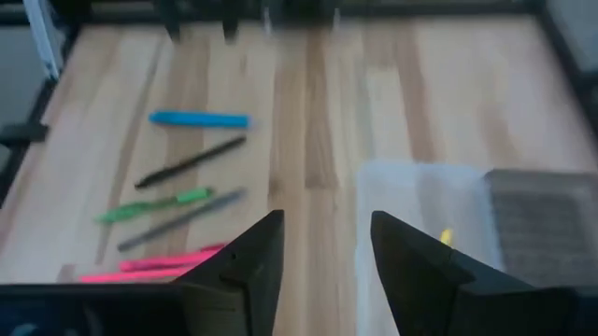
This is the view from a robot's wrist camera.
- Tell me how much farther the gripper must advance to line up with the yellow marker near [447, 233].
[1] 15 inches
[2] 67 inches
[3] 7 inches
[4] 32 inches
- 3
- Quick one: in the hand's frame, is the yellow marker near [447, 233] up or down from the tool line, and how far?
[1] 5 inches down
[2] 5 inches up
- 1
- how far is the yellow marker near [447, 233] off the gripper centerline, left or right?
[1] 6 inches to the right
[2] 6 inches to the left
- 1
